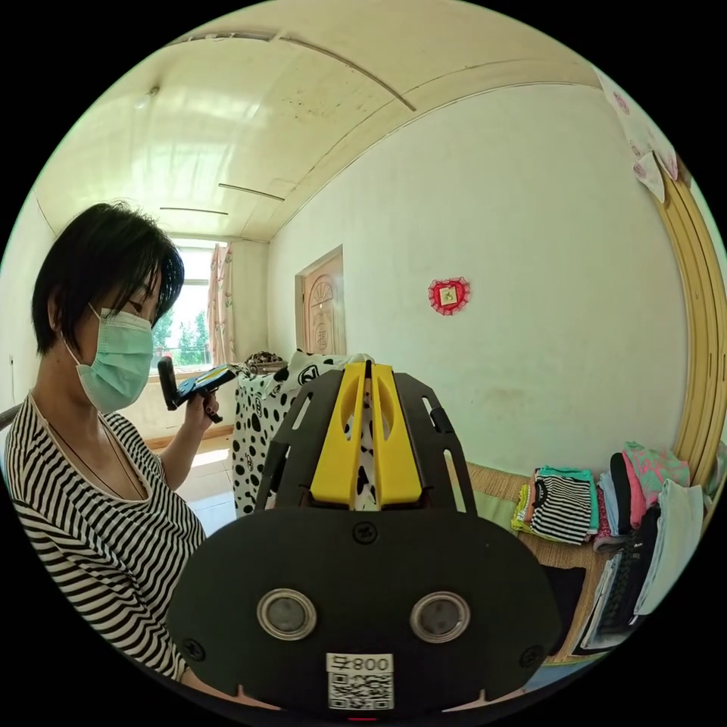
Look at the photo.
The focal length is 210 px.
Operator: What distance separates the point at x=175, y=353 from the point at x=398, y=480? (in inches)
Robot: Approximately 141.0 inches.
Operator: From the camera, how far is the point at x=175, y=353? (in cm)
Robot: That's 234.2 centimeters.
